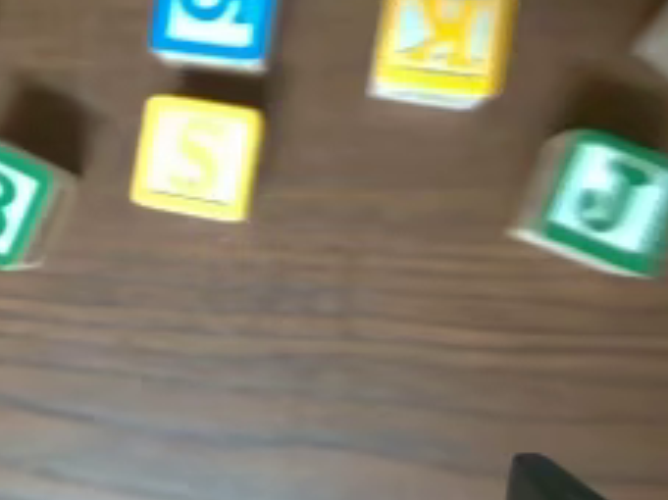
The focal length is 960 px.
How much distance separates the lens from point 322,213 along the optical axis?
0.927ft

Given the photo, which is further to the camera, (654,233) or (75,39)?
(75,39)

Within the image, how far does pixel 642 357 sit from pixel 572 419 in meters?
0.026

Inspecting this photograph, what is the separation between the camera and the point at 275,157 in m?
0.282

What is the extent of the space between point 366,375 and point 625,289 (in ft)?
0.250

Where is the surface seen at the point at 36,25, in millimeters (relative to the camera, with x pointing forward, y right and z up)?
(279, -91, 69)

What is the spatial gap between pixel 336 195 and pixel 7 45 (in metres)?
0.110

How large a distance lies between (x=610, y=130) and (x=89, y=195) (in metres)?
0.151

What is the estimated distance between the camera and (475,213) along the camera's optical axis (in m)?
0.284

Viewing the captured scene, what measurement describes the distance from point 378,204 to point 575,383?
0.074m

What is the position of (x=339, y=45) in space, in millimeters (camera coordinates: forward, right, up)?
(282, 1, 60)

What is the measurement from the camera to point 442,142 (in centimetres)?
28.3

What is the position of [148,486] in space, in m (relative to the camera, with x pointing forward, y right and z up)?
(0.284, -0.056, -0.071)

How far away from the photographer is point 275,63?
0.923 feet

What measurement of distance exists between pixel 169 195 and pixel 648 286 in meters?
0.137

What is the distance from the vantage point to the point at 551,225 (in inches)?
9.97

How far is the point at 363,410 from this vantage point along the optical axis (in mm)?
284

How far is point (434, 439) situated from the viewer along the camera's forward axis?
0.285m

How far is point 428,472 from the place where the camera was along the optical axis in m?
0.285

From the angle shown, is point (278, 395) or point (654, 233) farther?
point (278, 395)
